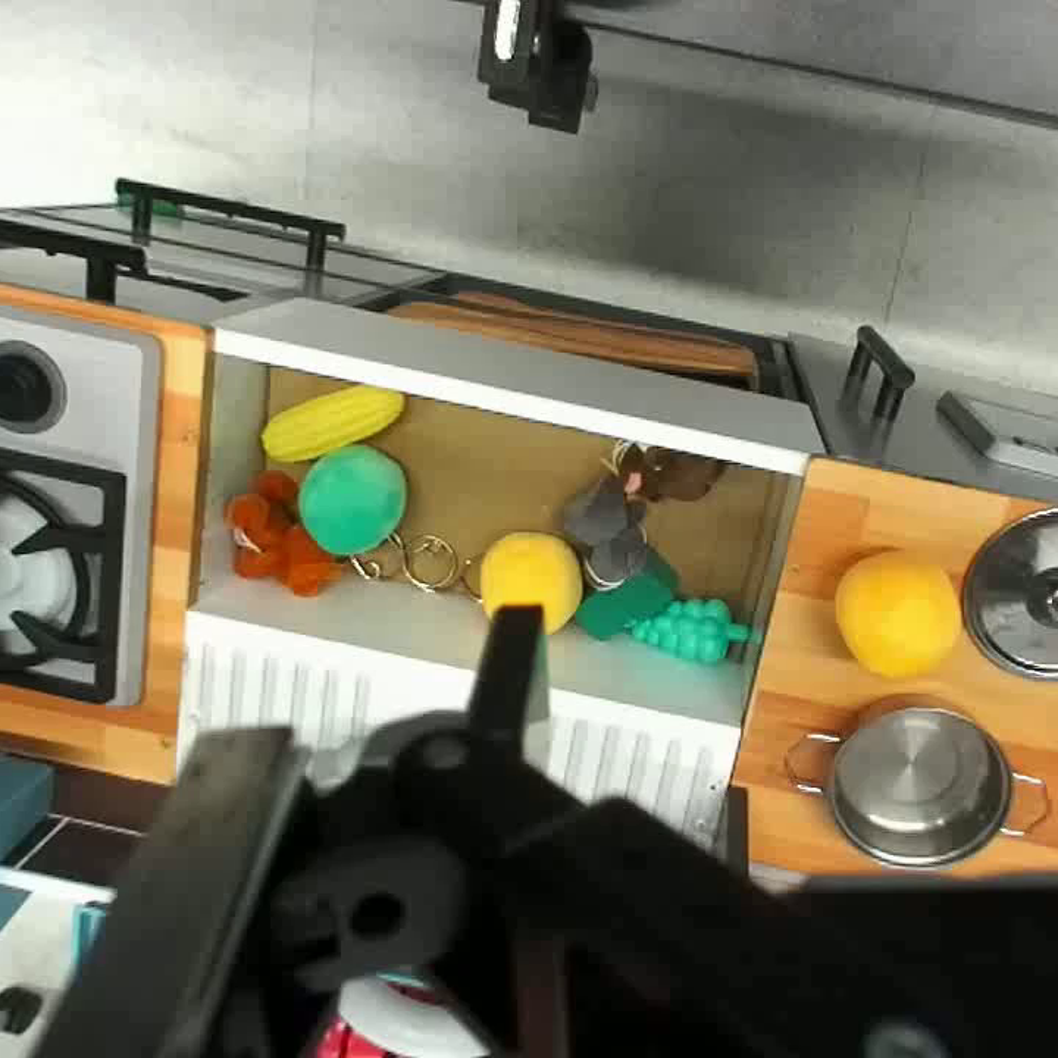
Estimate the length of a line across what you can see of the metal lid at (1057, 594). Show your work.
Actual size ≈ 9.3 cm
Edges: (1057, 509), (1057, 679)
Apparent size = 679 − 509 = 170 px
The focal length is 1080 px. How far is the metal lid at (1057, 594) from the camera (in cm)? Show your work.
Distance = focal length × actual size / apparent size = 1080 × 9.3 / 170 = 59.1 cm
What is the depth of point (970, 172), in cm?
106.3
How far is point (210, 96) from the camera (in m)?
1.117
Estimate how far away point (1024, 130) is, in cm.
104.7
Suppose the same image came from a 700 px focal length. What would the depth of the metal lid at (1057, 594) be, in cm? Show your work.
Distance = focal length × actual size / apparent size = 700 × 9.3 / 170 = 38.3 cm
